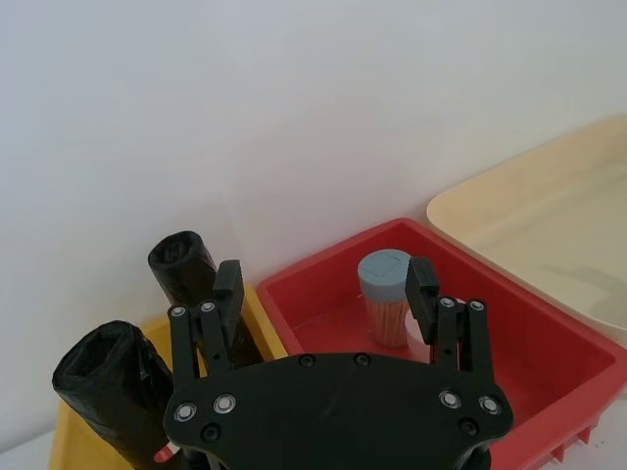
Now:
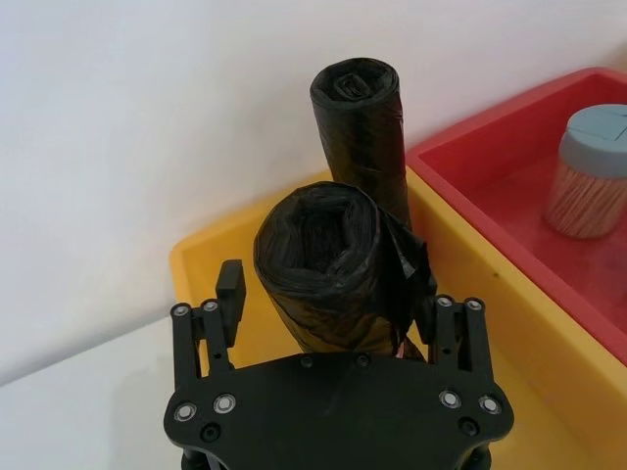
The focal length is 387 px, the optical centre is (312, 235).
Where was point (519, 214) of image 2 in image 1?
[355, 329]
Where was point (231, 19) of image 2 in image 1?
[110, 207]
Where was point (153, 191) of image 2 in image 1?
[56, 319]
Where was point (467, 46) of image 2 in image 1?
[296, 210]
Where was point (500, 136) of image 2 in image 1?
[336, 269]
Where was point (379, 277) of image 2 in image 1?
[125, 379]
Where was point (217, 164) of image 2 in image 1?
[109, 298]
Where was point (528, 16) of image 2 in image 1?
[340, 189]
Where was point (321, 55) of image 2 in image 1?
[179, 223]
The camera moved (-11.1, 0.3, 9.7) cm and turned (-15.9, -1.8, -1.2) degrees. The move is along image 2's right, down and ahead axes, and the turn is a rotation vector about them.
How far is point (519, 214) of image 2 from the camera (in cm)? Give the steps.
Match in image 1: (355, 329)
Lens distortion: small
With the camera's turn undone = (355, 329) rotated by (15.9, 1.8, 1.2) degrees = (365, 221)
Parallax in x = 365 - 519 = -154 px
Pixels from centre = 365 - 312 = 53 px
Depth = (focal length × move right - pixels from centre × move ahead) / parallax = (387 × (-11.1) - 53 × 9.7) / (-154) = (-4295.7 - 514.1) / (-154) = -4809.8 / (-154) = 31.2 cm
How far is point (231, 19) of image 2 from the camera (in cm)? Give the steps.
Match in image 1: (110, 207)
Lens distortion: small
With the camera's turn undone = (110, 207) rotated by (15.9, 1.8, 1.2) degrees = (115, 91)
Parallax in x = 115 - 231 = -116 px
Pixels from centre = 115 - 312 = -197 px
Depth = (focal length × move right - pixels from centre × move ahead) / parallax = (387 × (-11.1) - (-197) × 9.7) / (-116) = (-4295.7 - (-1910.9)) / (-116) = -2384.8 / (-116) = 20.6 cm
